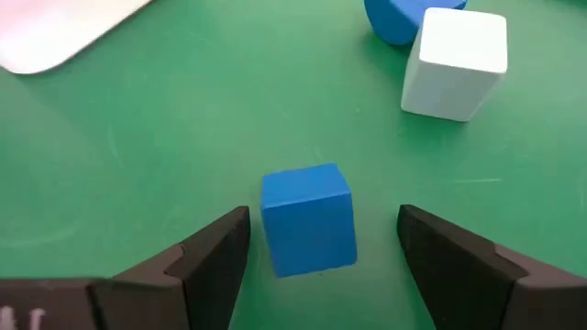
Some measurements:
How far is the blue cube from the end of the gripper fingers?
around 22 mm
With 26 mm more along my pointing direction, would I still be short of the pale block?
no
How far left or right of the fingertips is the pale block?
right: 45 mm
